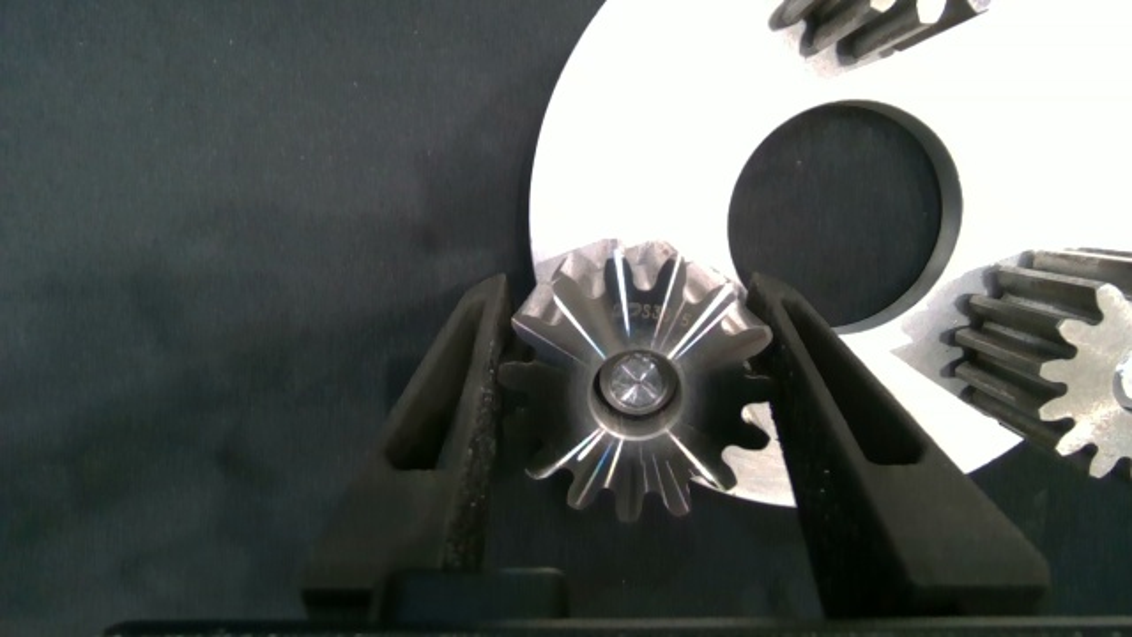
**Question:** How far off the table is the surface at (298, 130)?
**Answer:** 0.0 inches.

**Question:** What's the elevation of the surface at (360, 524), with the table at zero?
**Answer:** 2.9 inches.

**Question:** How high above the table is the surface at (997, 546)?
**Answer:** 2.9 inches.

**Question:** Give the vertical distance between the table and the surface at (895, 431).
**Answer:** 2.2 inches.

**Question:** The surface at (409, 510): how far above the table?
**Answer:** 2.8 inches.

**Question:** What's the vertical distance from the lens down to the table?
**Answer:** 5.3 inches.

